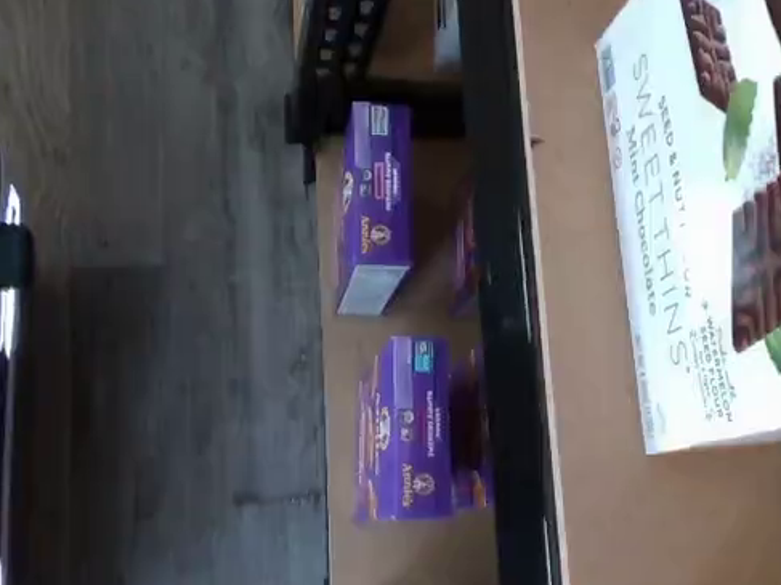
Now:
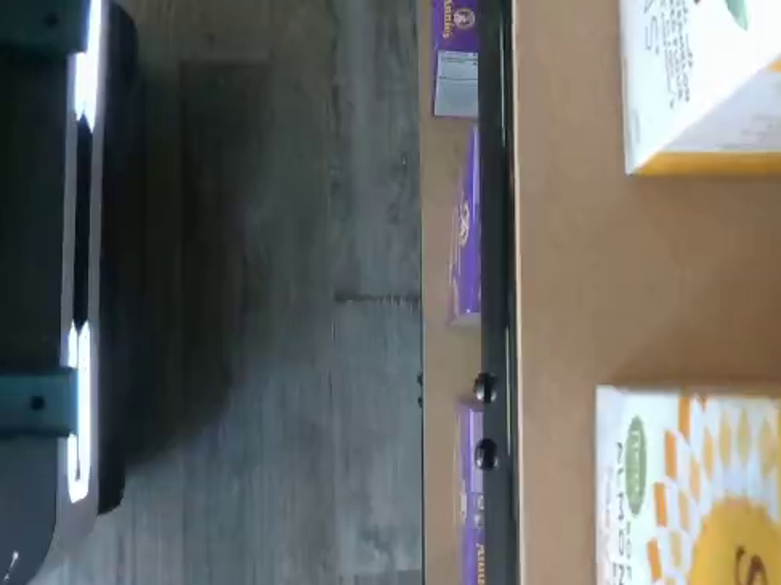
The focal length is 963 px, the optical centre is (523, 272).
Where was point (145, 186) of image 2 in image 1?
[32, 395]
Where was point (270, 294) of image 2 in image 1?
[165, 500]
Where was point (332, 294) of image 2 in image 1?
[231, 497]
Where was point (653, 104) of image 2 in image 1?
[683, 409]
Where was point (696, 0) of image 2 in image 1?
[737, 350]
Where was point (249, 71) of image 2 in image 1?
[144, 274]
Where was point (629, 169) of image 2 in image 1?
[650, 450]
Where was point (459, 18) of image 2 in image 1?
[376, 234]
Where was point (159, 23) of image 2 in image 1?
[50, 229]
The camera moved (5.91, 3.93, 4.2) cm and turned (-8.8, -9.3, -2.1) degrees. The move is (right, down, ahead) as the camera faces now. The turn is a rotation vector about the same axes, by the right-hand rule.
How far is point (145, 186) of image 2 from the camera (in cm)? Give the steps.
Same point in image 1: (32, 395)
Lens distortion: small
Corrected for the turn = (32, 395) rotated by (8.8, 9.3, 2.1) degrees = (217, 229)
Shift in x = 217 − 145 = 72 px
Pixels from centre = 217 − 523 = -306 px
Depth = (focal length × move right − pixels from centre × move ahead) / shift = (963 × 5.91 − (-306) × 4.2) / 72 = (5691.33 − (-1285.2)) / 72 = 6976.53 / 72 = 96.9 cm
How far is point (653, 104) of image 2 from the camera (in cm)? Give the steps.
Same point in image 1: (683, 409)
Lens distortion: small
Corrected for the turn = (683, 409) rotated by (8.8, 9.3, 2.1) degrees = (845, 271)
Shift in x = 845 − 653 = 192 px
Pixels from centre = 845 − 523 = 322 px
Depth = (focal length × move right − pixels from centre × move ahead) / shift = (963 × 5.91 − 322 × 4.2) / 192 = (5691.33 − 1352.4) / 192 = 4338.93 / 192 = 22.6 cm
